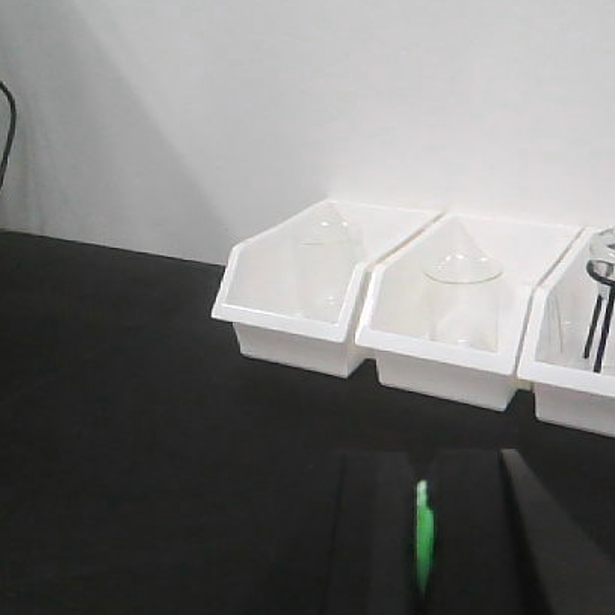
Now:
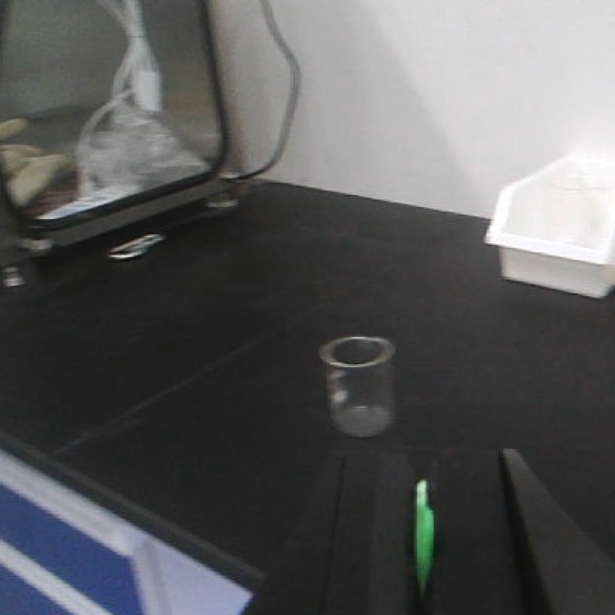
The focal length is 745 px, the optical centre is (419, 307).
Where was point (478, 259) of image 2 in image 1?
[213, 333]
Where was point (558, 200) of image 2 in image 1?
[307, 255]
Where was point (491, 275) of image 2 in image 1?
[228, 353]
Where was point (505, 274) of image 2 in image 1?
[243, 351]
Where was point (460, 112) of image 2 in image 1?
[202, 149]
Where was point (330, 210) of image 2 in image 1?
[59, 268]
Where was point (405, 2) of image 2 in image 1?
[122, 19]
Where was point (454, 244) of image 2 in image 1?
[192, 312]
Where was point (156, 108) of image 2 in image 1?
out of view
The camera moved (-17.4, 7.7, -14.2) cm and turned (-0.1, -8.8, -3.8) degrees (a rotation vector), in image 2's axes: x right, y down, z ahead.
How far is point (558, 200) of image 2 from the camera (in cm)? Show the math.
Same point in image 1: (307, 255)
Lens distortion: small
Without the rotation = (307, 255) rotated by (0.1, 8.8, 3.8) degrees = (426, 251)
Parallax in x = 426 − 558 = -132 px
Pixels from centre = 426 − 419 = 7 px
Depth = (focal length × move right − pixels from centre × move ahead) ÷ parallax = (745 × (-17.4) − 7 × (-14.2)) ÷ (-132) = (-12963 − (-99.4)) ÷ (-132) = -12863.6 ÷ (-132) = 97.5 cm
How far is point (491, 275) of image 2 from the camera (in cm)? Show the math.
Same point in image 1: (228, 353)
Lens distortion: small
Without the rotation = (228, 353) rotated by (0.1, 8.8, 3.8) degrees = (344, 342)
Parallax in x = 344 − 491 = -147 px
Pixels from centre = 344 − 419 = -75 px
Depth = (focal length × move right − pixels from centre × move ahead) ÷ parallax = (745 × (-17.4) − (-75) × (-14.2)) ÷ (-147) = (-12963 − 1065) ÷ (-147) = -14028 ÷ (-147) = 95.4 cm
